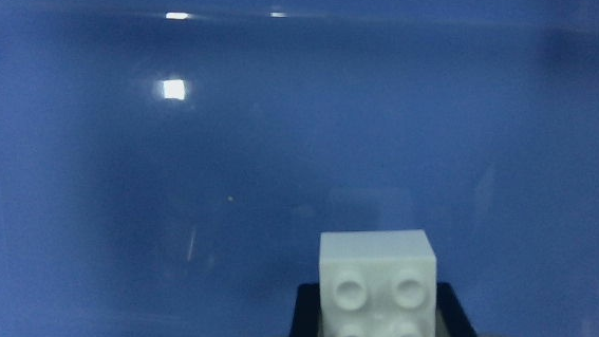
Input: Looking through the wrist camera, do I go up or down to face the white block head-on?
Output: up
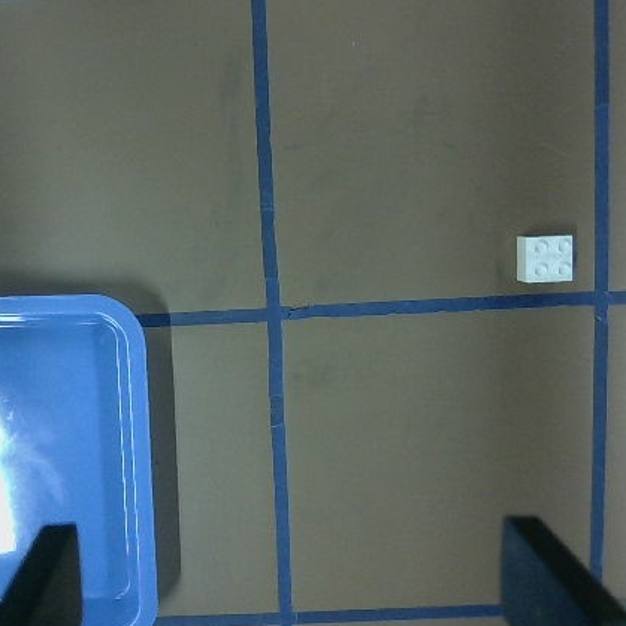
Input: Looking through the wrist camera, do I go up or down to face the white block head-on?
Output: up
